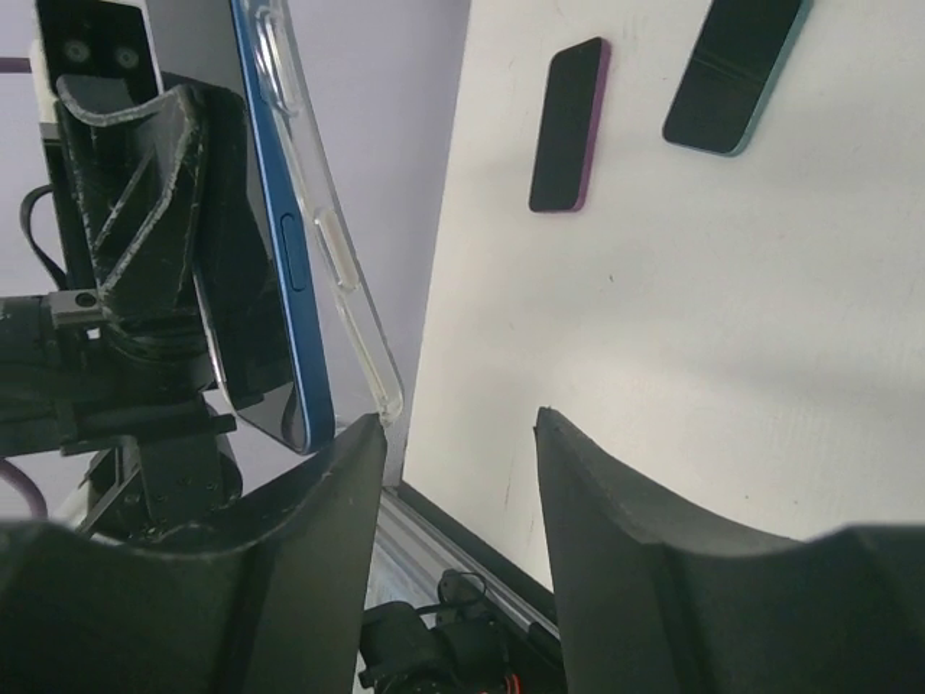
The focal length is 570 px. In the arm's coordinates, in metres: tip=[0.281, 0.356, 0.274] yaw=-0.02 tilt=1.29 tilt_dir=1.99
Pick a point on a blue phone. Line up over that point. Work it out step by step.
Blue phone: at (255, 288)
Going straight down, the gripper lands at: (875, 435)
Offset right in the image ≈ -0.050 m
Offset up in the image ≈ 0.042 m
Image right, in the arm's axes = (cos(yaw), sin(yaw)) = (cos(-0.02), sin(-0.02)) = (1.000, -0.020)
Image up, in the arm's axes = (-sin(yaw), cos(yaw)) = (0.020, 1.000)
Move = offset right × image right + offset up × image up = -0.050 × (1.000, -0.020) + 0.042 × (0.020, 1.000) = (-0.049, 0.043) m
New position = tip + move = (0.281, 0.356) + (-0.049, 0.043) = (0.232, 0.399) m
Length of the move = √((-0.049)² + 0.043²) = 0.065 m
Lined up to begin with (within 0.02 m)? 0.065 ≥ 0.02, so no
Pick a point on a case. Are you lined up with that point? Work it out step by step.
Case: at (270, 25)
Going straight down, the gripper lands at: (875, 435)
Offset right in the image ≈ 0.016 m, after correcting for the viewing angle (in raw pixels, the point is left of the landing spot)
Offset up in the image ≈ 0.081 m
Image right, in the arm's axes = (cos(yaw), sin(yaw)) = (cos(-0.02), sin(-0.02)) = (1.000, -0.020)
Image up, in the arm's axes = (-sin(yaw), cos(yaw)) = (0.020, 1.000)
Move = offset right × image right + offset up × image up = 0.016 × (1.000, -0.020) + 0.081 × (0.020, 1.000) = (0.018, 0.081) m
New position = tip + move = (0.281, 0.356) + (0.018, 0.081) = (0.299, 0.437) m
Length of the move = √(0.018² + 0.081²) = 0.083 m
Lined up (within 0.02 m)? 0.083 ≥ 0.02, so no
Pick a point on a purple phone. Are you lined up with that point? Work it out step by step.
Purple phone: at (575, 80)
Going straight down, the gripper lands at: (875, 435)
Offset right in the image ≈ -0.185 m
Offset up in the image ≈ 0.311 m
Image right, in the arm's axes = (cos(yaw), sin(yaw)) = (cos(-0.02), sin(-0.02)) = (1.000, -0.020)
Image up, in the arm's axes = (-sin(yaw), cos(yaw)) = (0.020, 1.000)
Move = offset right × image right + offset up × image up = -0.185 × (1.000, -0.020) + 0.311 × (0.020, 1.000) = (-0.179, 0.315) m
New position = tip + move = (0.281, 0.356) + (-0.179, 0.315) = (0.102, 0.671) m
Length of the move = √((-0.179)² + 0.315²) = 0.362 m
Lined up (within 0.02 m)? 0.362 ≥ 0.02, so no
